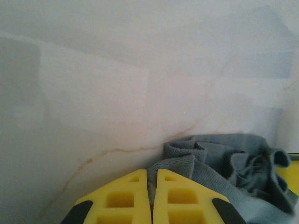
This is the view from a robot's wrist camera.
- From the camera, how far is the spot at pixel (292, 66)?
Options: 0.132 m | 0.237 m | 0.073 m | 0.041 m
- 0.237 m
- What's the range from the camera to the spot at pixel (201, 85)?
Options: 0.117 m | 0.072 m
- 0.117 m
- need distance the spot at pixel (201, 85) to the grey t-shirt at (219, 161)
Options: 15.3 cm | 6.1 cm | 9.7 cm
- 6.1 cm
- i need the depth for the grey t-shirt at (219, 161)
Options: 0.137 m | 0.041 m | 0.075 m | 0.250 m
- 0.137 m
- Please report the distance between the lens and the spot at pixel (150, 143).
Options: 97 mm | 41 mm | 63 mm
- 97 mm
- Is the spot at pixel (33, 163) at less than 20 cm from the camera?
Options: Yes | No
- Yes
